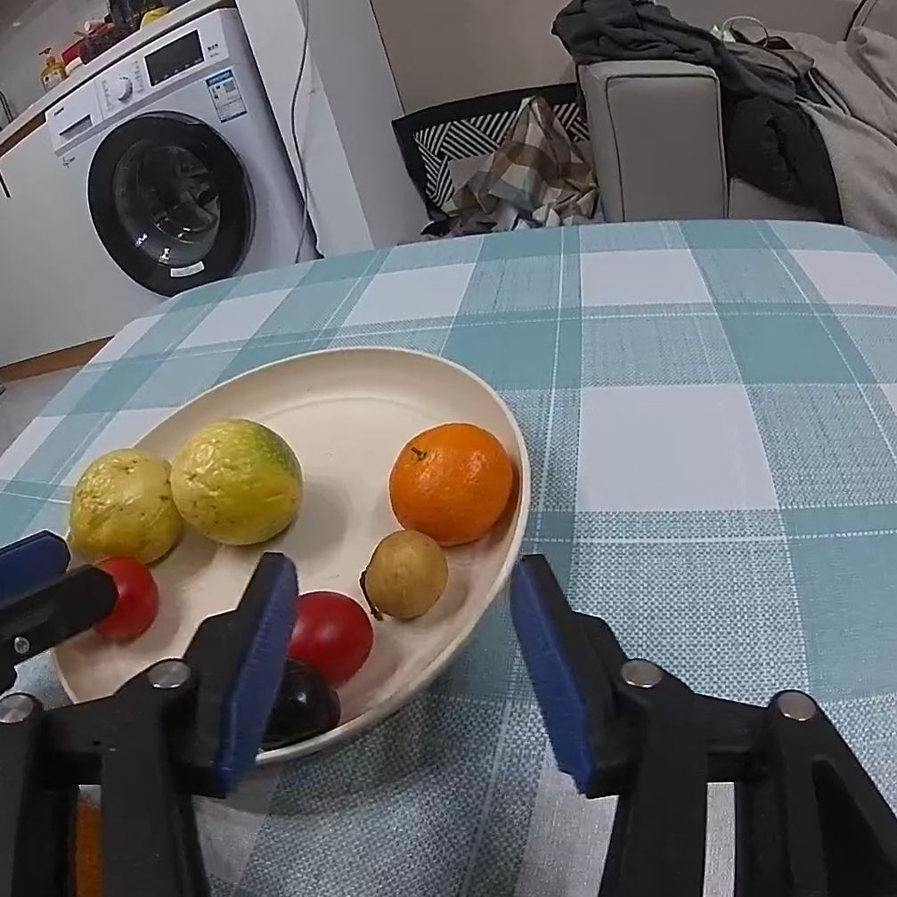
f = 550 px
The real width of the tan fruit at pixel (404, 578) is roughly 0.023 meters.
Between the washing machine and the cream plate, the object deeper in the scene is the washing machine.
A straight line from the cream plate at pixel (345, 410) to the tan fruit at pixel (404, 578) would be 0.114 meters long.
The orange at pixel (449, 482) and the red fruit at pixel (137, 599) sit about 0.119 meters from each other.
